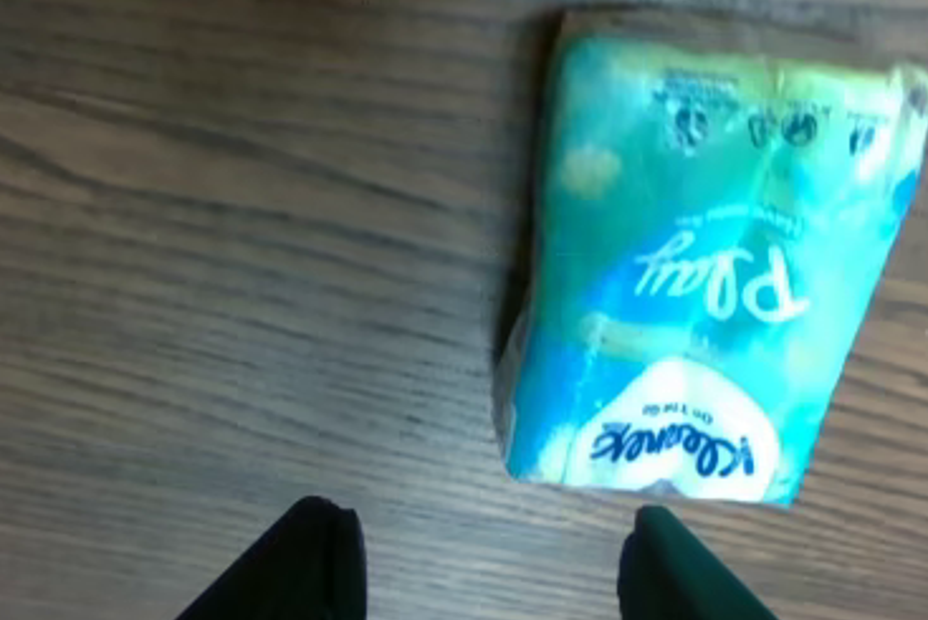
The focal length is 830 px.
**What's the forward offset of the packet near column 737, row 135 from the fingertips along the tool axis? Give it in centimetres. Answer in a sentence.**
The axial distance from the jaws to the packet near column 737, row 135 is 3.4 cm.

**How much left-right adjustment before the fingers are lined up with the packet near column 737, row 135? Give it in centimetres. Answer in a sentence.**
The side offset from the fingertips to the packet near column 737, row 135 works out to 3.4 cm to the right.

